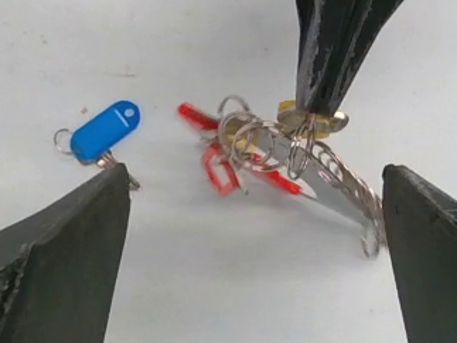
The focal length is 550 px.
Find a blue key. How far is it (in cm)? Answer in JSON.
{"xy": [103, 131], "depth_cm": 34.9}
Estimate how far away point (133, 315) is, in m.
0.32
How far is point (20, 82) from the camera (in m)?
0.37
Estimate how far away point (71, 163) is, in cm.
35.0
